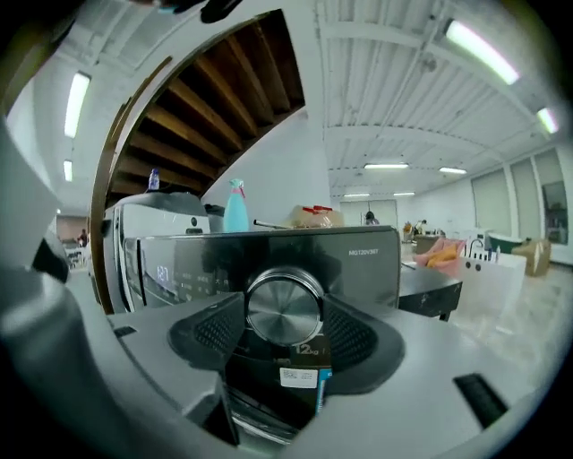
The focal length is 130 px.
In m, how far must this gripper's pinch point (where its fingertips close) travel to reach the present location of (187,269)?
0.096

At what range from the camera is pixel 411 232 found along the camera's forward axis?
179.51 inches

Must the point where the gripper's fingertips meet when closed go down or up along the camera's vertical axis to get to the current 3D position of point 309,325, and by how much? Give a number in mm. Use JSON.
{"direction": "down", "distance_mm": 20}

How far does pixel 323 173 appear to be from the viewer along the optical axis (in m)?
2.065

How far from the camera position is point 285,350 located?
9.9 centimetres

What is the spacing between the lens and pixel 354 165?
372.3 cm

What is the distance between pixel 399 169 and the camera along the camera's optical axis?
3.667 m

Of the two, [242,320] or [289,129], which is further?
[289,129]

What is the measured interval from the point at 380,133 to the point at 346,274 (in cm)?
323.3

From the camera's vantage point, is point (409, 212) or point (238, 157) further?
point (409, 212)

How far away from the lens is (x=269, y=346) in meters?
0.101

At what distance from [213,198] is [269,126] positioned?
1.300 metres

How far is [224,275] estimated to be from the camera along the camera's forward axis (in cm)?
11.1

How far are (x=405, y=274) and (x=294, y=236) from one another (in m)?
0.938

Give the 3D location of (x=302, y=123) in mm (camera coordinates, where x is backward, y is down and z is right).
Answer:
(-1644, -1472, 217)

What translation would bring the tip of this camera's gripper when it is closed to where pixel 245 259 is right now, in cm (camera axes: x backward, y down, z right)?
(-0.3, -2.6, -2.8)

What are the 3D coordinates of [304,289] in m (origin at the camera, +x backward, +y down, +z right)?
(-0.089, 0.044, 0.013)

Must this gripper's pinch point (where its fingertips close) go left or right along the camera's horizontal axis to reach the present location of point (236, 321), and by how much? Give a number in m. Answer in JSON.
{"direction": "left", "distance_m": 0.029}

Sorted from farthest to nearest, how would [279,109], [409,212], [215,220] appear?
[409,212]
[279,109]
[215,220]

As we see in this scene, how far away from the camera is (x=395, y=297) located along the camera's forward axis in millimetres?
91

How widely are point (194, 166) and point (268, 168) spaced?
94.5 cm

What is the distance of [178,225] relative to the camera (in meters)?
0.582

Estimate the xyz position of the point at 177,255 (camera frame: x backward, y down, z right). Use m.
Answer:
(-0.122, 0.032, -0.118)

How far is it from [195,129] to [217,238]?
1738 millimetres

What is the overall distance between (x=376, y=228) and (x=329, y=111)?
2.588m

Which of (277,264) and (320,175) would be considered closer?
(277,264)

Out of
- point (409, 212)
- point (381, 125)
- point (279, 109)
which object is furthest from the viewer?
point (409, 212)
